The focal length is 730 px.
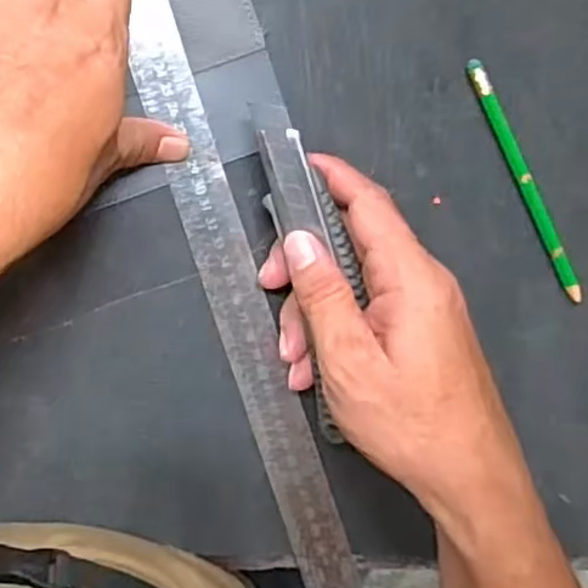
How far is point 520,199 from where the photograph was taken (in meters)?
0.408

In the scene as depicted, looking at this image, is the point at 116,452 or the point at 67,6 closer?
the point at 67,6

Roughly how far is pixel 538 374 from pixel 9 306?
27.9cm

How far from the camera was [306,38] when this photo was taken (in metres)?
0.355

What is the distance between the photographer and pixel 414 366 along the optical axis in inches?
12.08

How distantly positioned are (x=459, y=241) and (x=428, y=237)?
0.018 metres

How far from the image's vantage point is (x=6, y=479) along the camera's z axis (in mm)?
355

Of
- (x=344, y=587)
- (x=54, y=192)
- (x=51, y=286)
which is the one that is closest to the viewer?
(x=54, y=192)

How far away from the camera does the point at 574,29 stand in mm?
403

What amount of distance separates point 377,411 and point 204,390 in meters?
0.101

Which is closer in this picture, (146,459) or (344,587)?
(146,459)

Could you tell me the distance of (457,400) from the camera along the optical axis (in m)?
0.309

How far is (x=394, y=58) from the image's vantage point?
375 millimetres

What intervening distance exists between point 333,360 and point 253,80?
0.140 meters

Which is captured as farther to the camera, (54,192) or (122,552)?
(122,552)

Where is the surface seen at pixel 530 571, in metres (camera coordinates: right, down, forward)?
(0.085, 0.103, 0.318)

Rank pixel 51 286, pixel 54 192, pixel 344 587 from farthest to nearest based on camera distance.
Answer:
pixel 344 587
pixel 51 286
pixel 54 192

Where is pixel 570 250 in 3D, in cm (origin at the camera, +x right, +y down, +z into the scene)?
(14.0, -2.6, 42.3)

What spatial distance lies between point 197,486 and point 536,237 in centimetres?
21.8

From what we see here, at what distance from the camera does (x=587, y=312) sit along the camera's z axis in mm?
432

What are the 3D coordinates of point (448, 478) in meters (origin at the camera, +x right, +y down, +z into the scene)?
(0.055, 0.068, 0.310)

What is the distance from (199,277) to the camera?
363 mm

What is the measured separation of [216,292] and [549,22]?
8.78 inches
